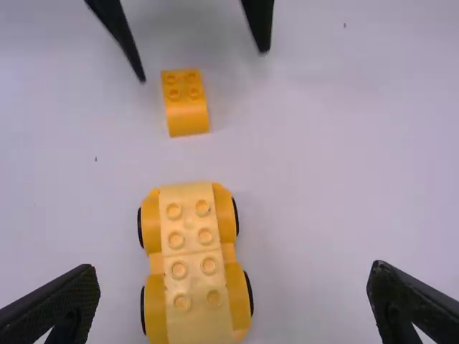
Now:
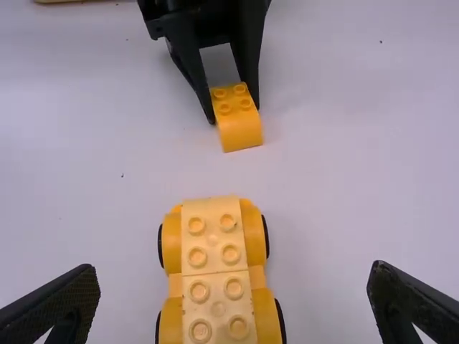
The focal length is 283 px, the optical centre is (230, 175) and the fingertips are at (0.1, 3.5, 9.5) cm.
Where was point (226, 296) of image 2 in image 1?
[202, 272]
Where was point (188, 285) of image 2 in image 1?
[169, 264]
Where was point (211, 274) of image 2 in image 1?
[188, 254]
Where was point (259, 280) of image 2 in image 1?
[231, 256]
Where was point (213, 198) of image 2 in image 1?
[187, 185]
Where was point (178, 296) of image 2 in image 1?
[159, 273]
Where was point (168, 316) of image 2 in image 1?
[151, 291]
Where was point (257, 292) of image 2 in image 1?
[228, 266]
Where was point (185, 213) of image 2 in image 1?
[162, 200]
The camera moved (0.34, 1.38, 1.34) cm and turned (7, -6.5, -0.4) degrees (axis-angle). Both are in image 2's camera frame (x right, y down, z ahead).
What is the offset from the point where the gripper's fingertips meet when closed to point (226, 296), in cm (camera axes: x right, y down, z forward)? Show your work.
Match in image 1: (202, 272)
Lens distortion: small
Corrected for the turn = (202, 272) rotated by (-7, 6.5, 0.4) degrees = (233, 312)
Parallax in y = 312 - 296 = 16 px
Pixels from centre = 312 - 175 = 137 px
Depth = (focal length · move down - pixels from centre · move ahead) / parallax = (283 · 1.38 - 137 · 1.34) / 16 = (390.54 - 183.58) / 16 = 206.96 / 16 = 12.9 cm
Right of the camera = (x - centre x) · depth / focal length = (226 - 230) · 12.9 / 283 = -0.2 cm
Down from the camera = (y - centre y) · depth / focal length = (296 - 175) · 12.9 / 283 = 5.5 cm
From the fingertips = (right, down, depth) - fingertips = (-0.2, 5.5, 12.9) - (0.1, 3.5, 9.5) = (-0.3, 2.0, 3.4) cm
Would the fingertips close on that exact spot? no
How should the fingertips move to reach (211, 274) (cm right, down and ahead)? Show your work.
Match in image 1: (188, 254)
Lens distortion: small
Corrected for the turn = (188, 254) rotated by (-7, 6.5, 0.4) degrees = (219, 292)
Parallax in y = 292 - 274 = 18 px
Pixels from centre = 292 - 175 = 117 px
Depth = (focal length · move down - pixels from centre · move ahead) / parallax = (283 · 1.38 - 117 · 1.34) / 18 = (390.54 - 156.78) / 18 = 233.76 / 18 = 13.0 cm
Right of the camera = (x - centre x) · depth / focal length = (211 - 230) · 13.0 / 283 = -0.9 cm
Down from the camera = (y - centre y) · depth / focal length = (274 - 175) · 13.0 / 283 = 4.5 cm
From the fingertips = (right, down, depth) - fingertips = (-0.9, 4.5, 13.0) - (0.1, 3.5, 9.5) = (-1.0, 1.0, 3.5) cm
Would the fingertips close on that exact spot? no
